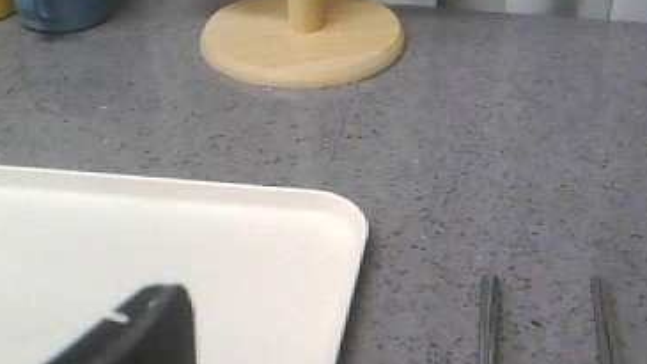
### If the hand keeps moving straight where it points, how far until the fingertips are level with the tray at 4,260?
27.6 cm

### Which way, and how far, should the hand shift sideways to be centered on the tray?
Left 21.8 cm

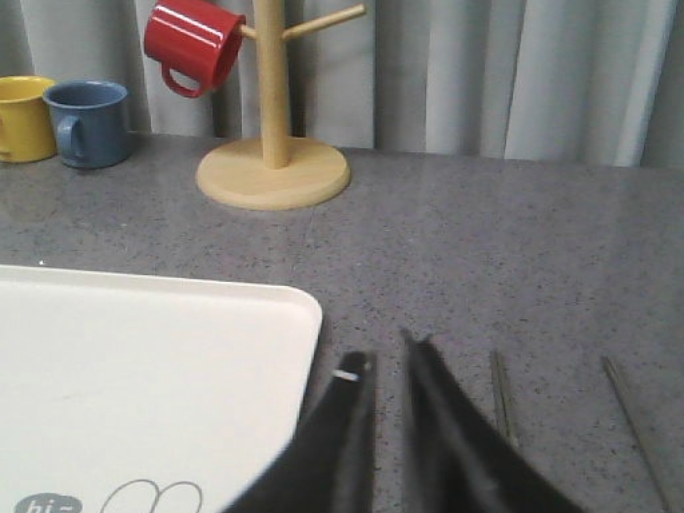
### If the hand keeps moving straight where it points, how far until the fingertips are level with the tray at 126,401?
22.7 cm

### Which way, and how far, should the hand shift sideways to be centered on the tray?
Left 15.3 cm

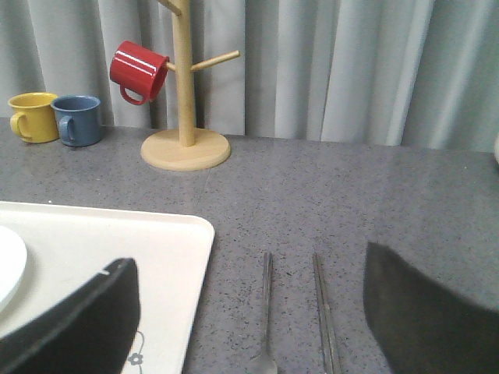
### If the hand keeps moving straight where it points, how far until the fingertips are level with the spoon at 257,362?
15.0 cm

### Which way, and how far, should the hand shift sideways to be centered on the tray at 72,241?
Left 20.4 cm

